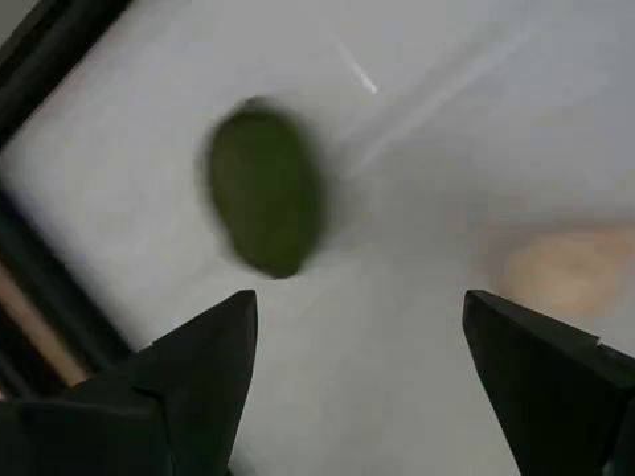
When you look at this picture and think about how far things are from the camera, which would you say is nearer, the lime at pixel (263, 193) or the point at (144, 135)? The lime at pixel (263, 193).
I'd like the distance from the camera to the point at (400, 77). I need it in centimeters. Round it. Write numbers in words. Nineteen centimetres.
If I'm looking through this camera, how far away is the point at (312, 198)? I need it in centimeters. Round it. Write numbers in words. Seventeen centimetres.
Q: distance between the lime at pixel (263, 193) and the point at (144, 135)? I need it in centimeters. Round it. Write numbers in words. Nine centimetres.
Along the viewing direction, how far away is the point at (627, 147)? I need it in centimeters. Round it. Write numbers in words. Seventeen centimetres.
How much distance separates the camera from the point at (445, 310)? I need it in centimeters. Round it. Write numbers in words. Twenty centimetres.
